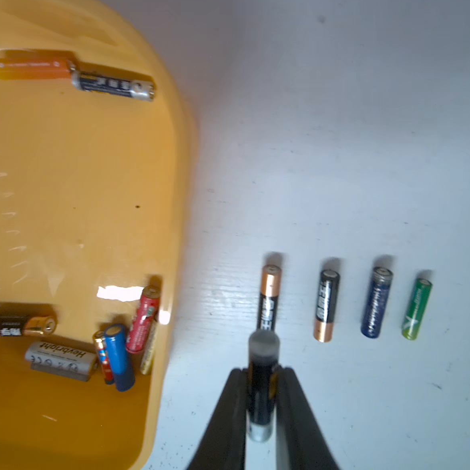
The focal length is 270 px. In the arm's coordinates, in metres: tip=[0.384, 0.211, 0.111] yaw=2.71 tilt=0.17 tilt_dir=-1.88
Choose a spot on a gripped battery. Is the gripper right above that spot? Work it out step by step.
Gripped battery: at (261, 389)
Going straight down, the gripper lands at: (258, 381)
Offset right in the image ≈ 0.001 m
Offset up in the image ≈ 0.005 m, after correcting for the viewing angle (in raw pixels, the point is below the landing spot)
Image right, in the arm's axes = (cos(yaw), sin(yaw)) = (cos(2.71), sin(2.71)) = (-0.908, 0.418)
Image up, in the arm's axes = (-sin(yaw), cos(yaw)) = (-0.418, -0.908)
Move = offset right × image right + offset up × image up = 0.001 × (-0.908, 0.418) + 0.005 × (-0.418, -0.908) = (-0.003, -0.004) m
Target = tip + move = (0.384, 0.211) + (-0.003, -0.004) = (0.381, 0.207) m
Distance to move = √((-0.003)² + (-0.004)²) = 0.005 m
Lined up (within 0.02 m)? 0.005 < 0.02, so yes
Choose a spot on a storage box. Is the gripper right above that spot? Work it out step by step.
Storage box: at (48, 189)
Going straight down, the gripper lands at: (258, 381)
Offset right in the image ≈ -0.139 m
Offset up in the image ≈ 0.047 m
Image right, in the arm's axes = (cos(yaw), sin(yaw)) = (cos(2.71), sin(2.71)) = (-0.908, 0.418)
Image up, in the arm's axes = (-sin(yaw), cos(yaw)) = (-0.418, -0.908)
Move = offset right × image right + offset up × image up = -0.139 × (-0.908, 0.418) + 0.047 × (-0.418, -0.908) = (0.107, -0.101) m
Target = tip + move = (0.384, 0.211) + (0.107, -0.101) = (0.491, 0.110) m
Distance to move = √(0.107² + (-0.101)²) = 0.147 m
Lined up (within 0.02 m)? 0.147 ≥ 0.02, so no
